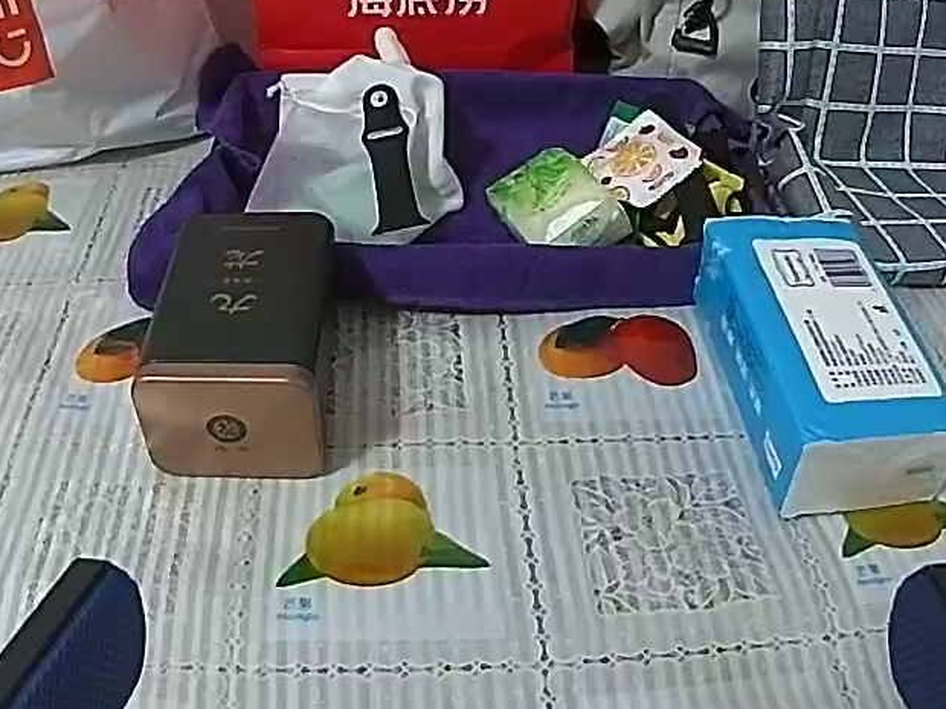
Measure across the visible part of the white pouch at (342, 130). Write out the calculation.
Real span ≈ 10.5 cm
Endpoints: (277, 113), (444, 158)
Span in the image = √((444 - 277)² + (158 - 113)²) = 173 px
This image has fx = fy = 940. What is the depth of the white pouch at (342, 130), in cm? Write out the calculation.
Distance from the camera = focal length · real span / span in the image = 940 · 10.5 / 173 = 57.1 cm
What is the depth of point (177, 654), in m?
0.337
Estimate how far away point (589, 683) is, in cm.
34.6
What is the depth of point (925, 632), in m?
0.102
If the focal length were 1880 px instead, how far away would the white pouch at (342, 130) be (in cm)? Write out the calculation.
Distance from the camera = focal length · real span / span in the image = 1880 · 10.5 / 173 = 114.1 cm
